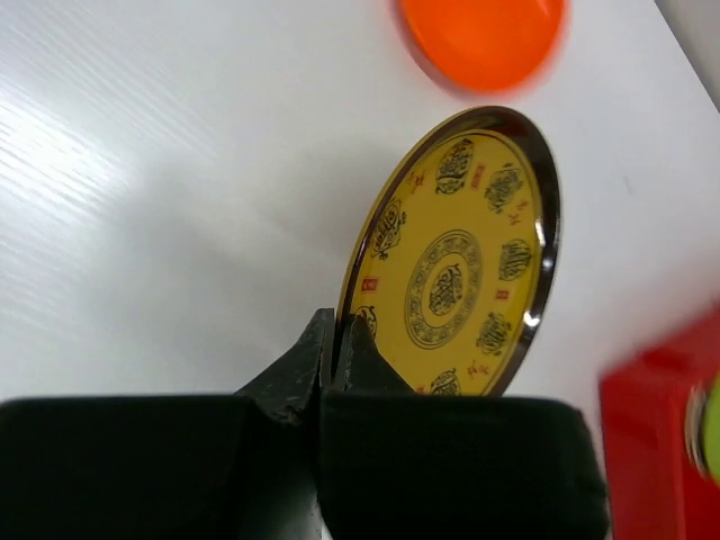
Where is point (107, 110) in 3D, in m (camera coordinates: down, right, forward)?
(-0.083, -0.128, 0.222)

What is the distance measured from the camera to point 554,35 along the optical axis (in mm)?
330

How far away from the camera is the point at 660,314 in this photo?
1.503 ft

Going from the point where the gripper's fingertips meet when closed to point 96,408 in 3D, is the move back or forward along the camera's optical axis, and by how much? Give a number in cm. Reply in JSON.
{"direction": "back", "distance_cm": 11.6}

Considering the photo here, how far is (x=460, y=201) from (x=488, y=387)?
0.286ft

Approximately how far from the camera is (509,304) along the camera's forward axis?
0.659ft

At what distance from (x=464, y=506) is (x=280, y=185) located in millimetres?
253

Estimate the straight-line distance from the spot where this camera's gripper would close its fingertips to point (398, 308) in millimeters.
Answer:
31

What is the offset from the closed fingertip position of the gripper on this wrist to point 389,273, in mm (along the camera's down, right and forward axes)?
(-17, 17, 16)

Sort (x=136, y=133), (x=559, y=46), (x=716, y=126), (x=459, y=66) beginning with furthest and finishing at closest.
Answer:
(x=716, y=126)
(x=559, y=46)
(x=459, y=66)
(x=136, y=133)

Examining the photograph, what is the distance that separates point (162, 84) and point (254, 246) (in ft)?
0.325

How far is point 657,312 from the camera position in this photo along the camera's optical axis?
45.5 cm

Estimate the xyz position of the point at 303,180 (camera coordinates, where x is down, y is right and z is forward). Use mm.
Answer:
(-58, -35, 272)

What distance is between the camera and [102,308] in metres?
0.232

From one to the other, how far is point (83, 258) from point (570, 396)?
40.5cm

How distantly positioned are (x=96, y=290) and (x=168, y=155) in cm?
8.1

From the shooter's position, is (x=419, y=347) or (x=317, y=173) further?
(x=317, y=173)

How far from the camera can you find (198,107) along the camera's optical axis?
241 mm

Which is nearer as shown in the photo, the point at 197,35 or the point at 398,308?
the point at 398,308

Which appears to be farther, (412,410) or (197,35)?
(197,35)

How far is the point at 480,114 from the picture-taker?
0.530ft

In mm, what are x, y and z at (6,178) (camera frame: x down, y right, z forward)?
(-46, -168, 208)

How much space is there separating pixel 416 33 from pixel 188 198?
177 millimetres

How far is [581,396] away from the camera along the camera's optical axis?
417 mm

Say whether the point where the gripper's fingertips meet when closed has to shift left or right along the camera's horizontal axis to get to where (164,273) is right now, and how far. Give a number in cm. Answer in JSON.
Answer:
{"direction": "left", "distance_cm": 10.2}

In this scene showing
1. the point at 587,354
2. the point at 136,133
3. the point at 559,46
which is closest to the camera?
the point at 136,133

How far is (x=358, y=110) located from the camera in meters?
0.282
